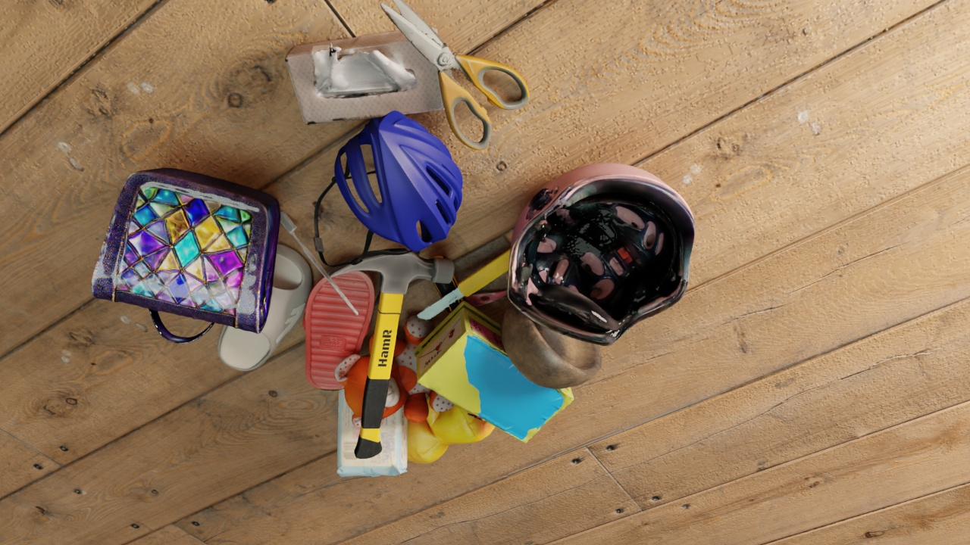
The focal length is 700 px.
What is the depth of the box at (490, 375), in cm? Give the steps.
Edge pixels: (431, 331), (540, 428)
Real size parallel to the image plane ≈ 22.0 cm
Size in the image = sqrt((540 - 431)^2 + (428 - 331)^2) = 146 px
Depth = focal length * real size / size in the image = 700 * 22.0 / 146 = 105.5 cm
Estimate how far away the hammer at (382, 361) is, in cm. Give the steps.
Edge pixels: (359, 260), (378, 454)
Real size parallel to the image plane ≈ 27.7 cm
Size in the image = sqrt((378 - 359)^2 + (454 - 260)^2) = 195 px
Depth = focal length * real size / size in the image = 700 * 27.7 / 195 = 99.4 cm
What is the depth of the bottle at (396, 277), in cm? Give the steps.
Edge pixels: (403, 254), (403, 296)
Real size parallel to the image plane ≈ 6.3 cm
Size in the image = 296 - 254 = 42 px
Depth = focal length * real size / size in the image = 700 * 6.3 / 42 = 105.0 cm
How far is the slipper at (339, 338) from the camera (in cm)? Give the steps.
Edge pixels: (347, 272), (322, 389)
Real size parallel to the image plane ≈ 18.5 cm
Size in the image = sqrt((347 - 322)^2 + (389 - 272)^2) = 120 px
Depth = focal length * real size / size in the image = 700 * 18.5 / 120 = 107.9 cm
